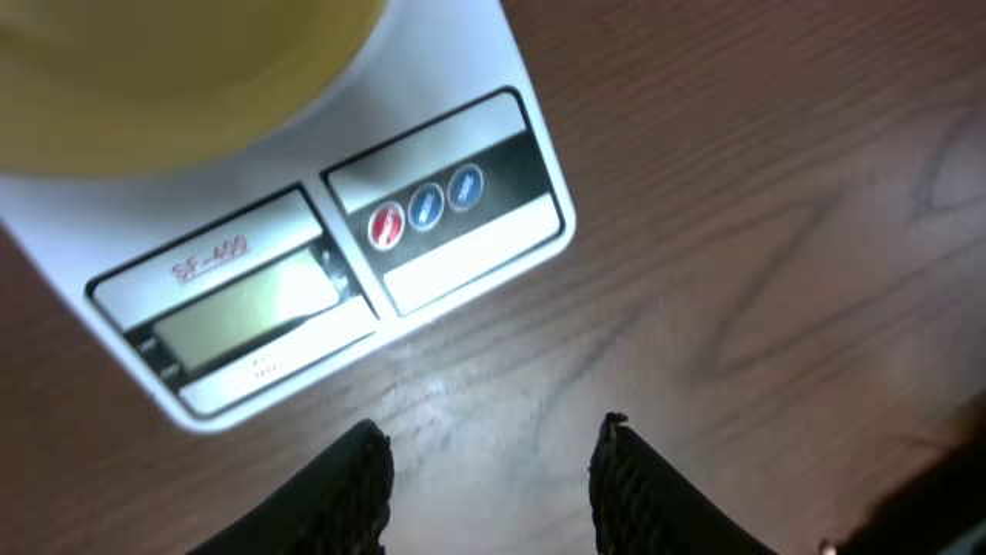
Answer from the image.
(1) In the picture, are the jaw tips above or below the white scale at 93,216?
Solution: below
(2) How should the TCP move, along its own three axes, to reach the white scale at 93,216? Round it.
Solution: 11 cm left; 3 cm up; 6 cm forward
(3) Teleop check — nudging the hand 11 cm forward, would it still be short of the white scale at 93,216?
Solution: nope
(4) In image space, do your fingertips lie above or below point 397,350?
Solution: below
